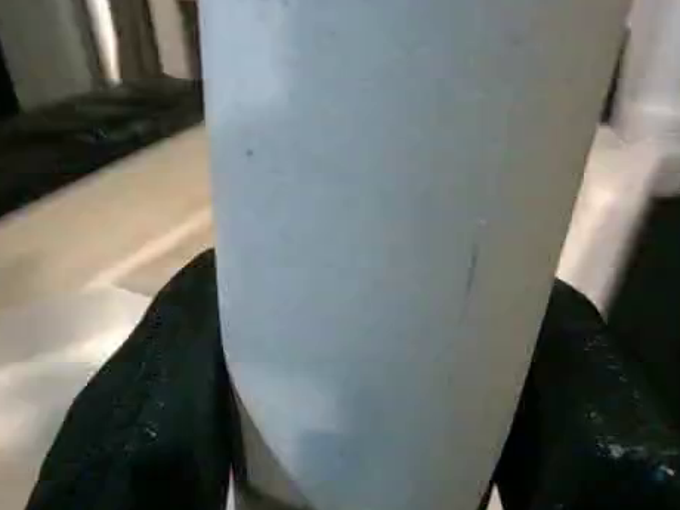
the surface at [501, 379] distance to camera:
3 in
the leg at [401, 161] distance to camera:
2 in
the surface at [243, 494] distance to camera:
3 in
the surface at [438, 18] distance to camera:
2 in
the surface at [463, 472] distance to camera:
3 in
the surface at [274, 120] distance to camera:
2 in
